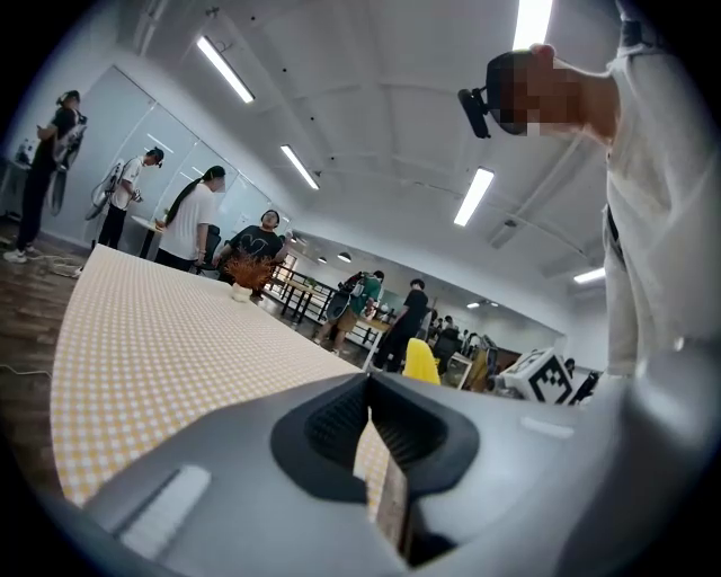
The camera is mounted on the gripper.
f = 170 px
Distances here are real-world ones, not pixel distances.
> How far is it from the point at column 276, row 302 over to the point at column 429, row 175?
approximately 449 centimeters
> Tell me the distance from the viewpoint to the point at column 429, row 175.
approximately 280 centimeters
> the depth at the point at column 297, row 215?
approximately 462 centimeters
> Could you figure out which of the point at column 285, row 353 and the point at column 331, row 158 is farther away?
the point at column 331, row 158
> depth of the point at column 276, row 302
approximately 403 centimeters
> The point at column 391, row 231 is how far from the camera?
approximately 399 centimeters
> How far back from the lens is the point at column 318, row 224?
approximately 447 centimeters
